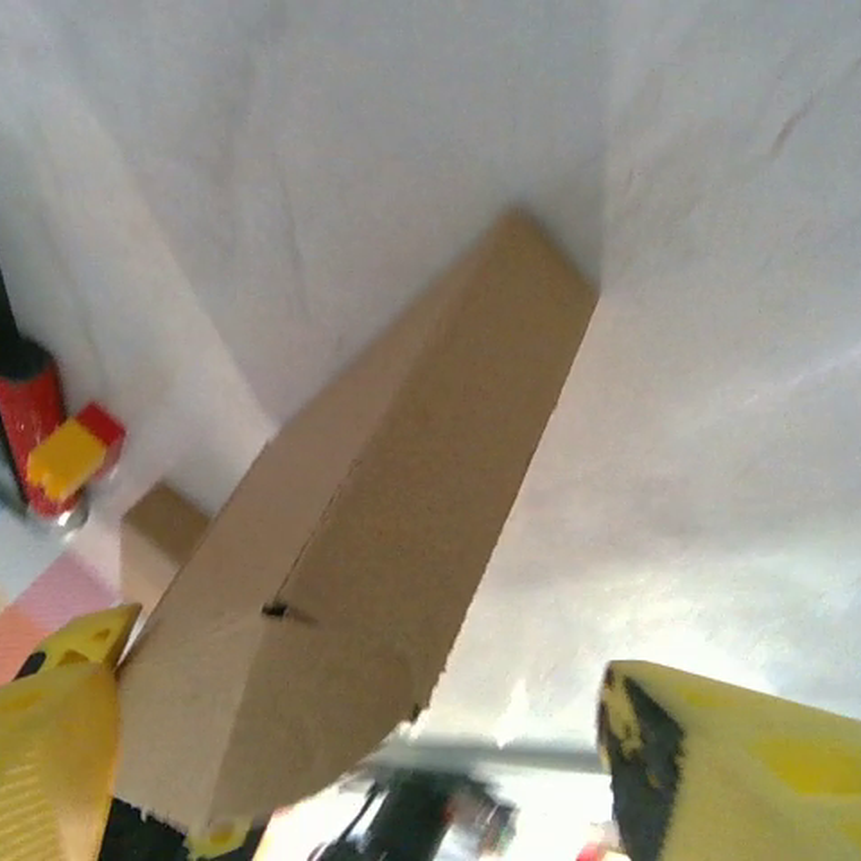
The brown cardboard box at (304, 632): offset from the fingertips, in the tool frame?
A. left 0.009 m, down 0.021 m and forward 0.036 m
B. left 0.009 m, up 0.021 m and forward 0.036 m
A.
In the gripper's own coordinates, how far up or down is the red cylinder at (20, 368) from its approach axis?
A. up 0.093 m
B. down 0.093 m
B.
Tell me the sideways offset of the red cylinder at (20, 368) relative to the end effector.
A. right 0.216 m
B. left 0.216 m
B.
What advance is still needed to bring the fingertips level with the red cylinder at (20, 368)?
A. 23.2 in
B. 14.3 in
B.
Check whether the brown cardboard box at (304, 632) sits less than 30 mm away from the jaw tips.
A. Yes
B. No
B.
